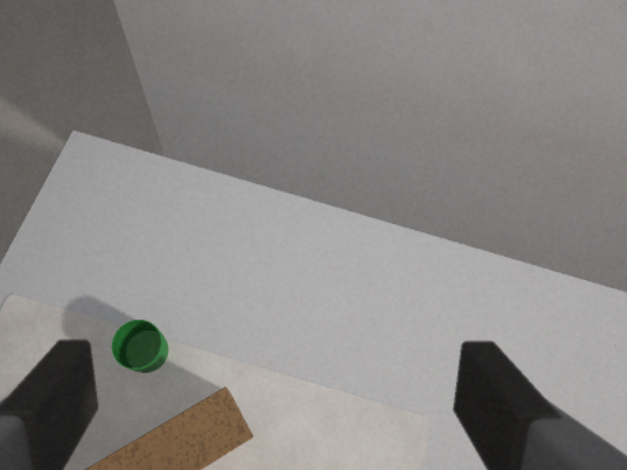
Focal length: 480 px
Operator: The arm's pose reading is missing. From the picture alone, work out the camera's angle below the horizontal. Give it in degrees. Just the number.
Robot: 67
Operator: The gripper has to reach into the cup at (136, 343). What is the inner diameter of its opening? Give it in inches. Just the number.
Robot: 1.9
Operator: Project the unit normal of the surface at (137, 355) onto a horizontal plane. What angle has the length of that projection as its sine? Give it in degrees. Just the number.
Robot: 0
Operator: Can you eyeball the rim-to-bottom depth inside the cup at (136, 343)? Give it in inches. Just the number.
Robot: 1.9
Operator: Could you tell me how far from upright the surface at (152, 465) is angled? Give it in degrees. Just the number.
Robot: 90
